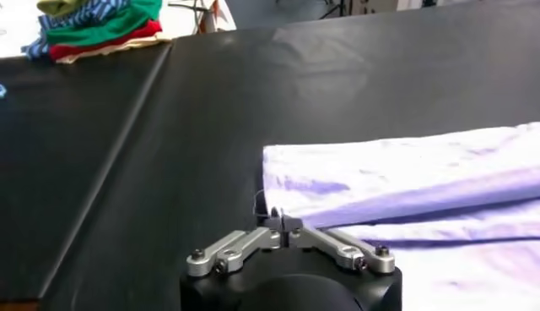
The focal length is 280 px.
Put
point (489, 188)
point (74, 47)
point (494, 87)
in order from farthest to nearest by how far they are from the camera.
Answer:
point (74, 47)
point (494, 87)
point (489, 188)

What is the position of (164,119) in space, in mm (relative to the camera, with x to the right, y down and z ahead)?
(-149, -52, 388)

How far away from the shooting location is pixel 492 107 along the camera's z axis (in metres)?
0.341

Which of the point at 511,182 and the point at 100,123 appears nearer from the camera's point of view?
the point at 511,182

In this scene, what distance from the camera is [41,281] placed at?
0.238m

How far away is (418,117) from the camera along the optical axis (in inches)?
13.45

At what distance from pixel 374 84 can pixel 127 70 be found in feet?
1.403

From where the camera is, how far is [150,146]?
351mm

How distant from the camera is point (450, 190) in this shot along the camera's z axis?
0.240 m

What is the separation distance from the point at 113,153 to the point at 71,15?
416 mm

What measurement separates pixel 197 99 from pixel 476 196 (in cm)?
35.9

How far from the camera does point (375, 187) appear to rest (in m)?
0.264

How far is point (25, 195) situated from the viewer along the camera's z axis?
1.022 feet

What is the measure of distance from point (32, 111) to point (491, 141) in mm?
632

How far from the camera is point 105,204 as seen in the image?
0.958 feet

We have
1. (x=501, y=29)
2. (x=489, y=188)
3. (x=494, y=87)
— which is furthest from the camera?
(x=501, y=29)

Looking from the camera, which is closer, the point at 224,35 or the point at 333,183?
the point at 333,183

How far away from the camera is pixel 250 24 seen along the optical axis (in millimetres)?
2650

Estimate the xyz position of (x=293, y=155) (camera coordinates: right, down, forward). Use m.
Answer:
(0.024, -0.001, 0.298)

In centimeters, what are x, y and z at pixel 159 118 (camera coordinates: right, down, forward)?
(-15.6, -5.3, 39.0)

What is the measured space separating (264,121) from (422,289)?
0.808ft

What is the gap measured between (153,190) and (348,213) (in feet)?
0.666

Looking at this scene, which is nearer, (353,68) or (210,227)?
(210,227)
